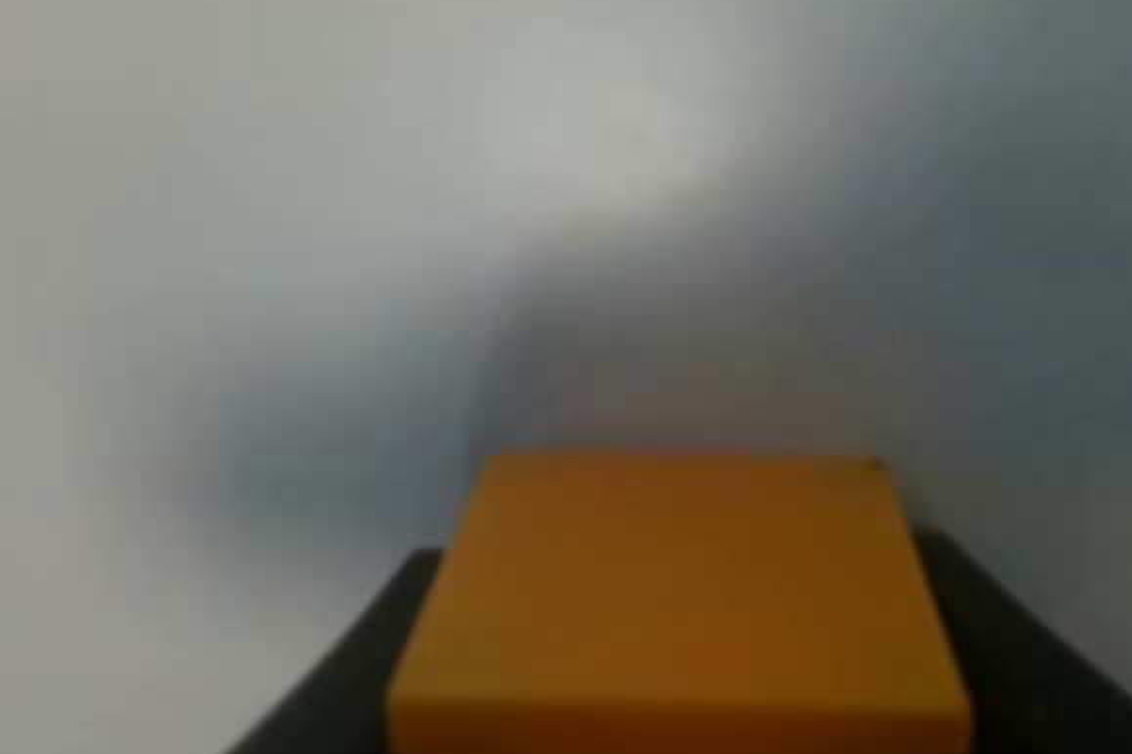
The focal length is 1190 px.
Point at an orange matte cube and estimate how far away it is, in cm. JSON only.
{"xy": [636, 610], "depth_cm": 9.7}
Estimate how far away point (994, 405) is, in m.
0.116
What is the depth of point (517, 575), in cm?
10.2
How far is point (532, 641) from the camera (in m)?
0.093
